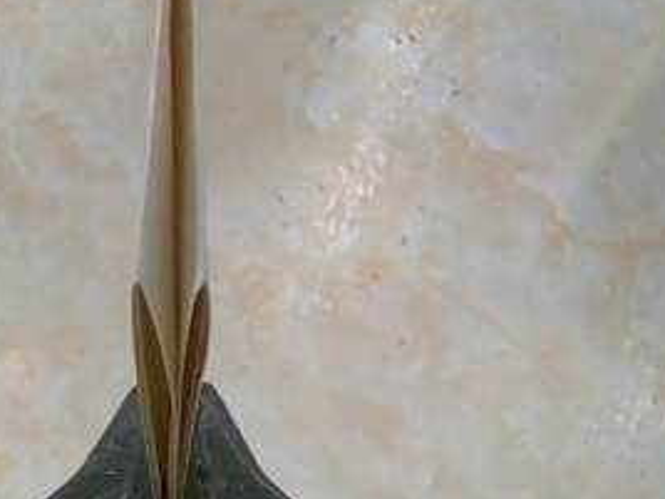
Need to know the nearer one: point (301, 33) or point (60, 23). point (301, 33)
How far from the camera would you say point (234, 103) is, in mm? Just the number. 367
Determine whether point (70, 289) is located at a distance greater than 600 mm from the camera. (yes/no) No.
Of point (420, 333) and point (192, 455), which has the smaller depth? point (192, 455)
I'd like the distance from the camera to point (420, 443). [mm] Just the number. 336
